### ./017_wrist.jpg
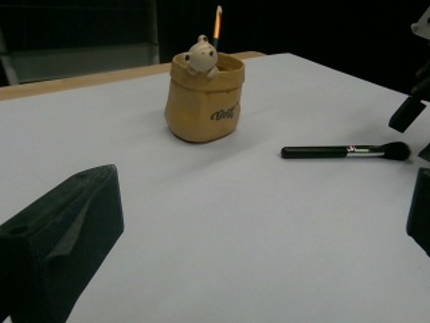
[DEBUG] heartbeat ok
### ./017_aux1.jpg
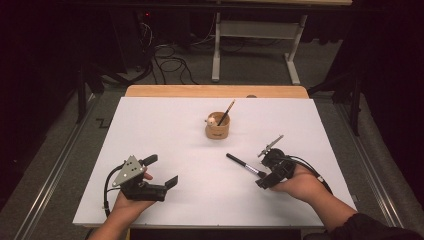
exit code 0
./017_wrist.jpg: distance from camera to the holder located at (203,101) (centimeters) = 29
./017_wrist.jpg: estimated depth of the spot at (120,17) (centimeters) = 163
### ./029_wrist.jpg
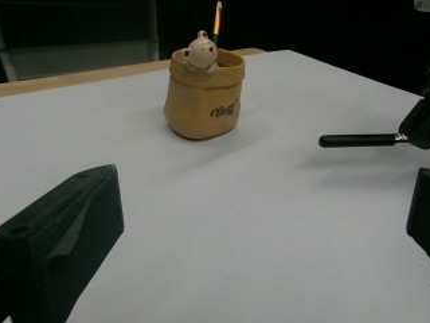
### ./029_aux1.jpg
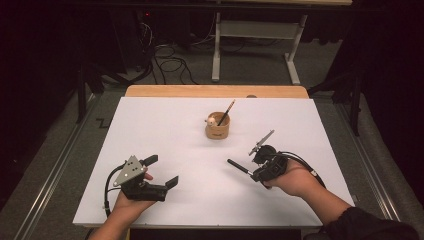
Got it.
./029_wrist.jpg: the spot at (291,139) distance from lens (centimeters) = 33
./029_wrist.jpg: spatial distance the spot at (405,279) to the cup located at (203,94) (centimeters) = 22
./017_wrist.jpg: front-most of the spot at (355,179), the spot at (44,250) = spot at (44,250)
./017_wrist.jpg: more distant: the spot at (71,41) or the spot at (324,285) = spot at (71,41)
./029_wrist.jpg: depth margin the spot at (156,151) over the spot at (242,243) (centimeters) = 9
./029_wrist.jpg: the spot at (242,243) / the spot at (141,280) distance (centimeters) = 7
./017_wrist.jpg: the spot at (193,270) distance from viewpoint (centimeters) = 19
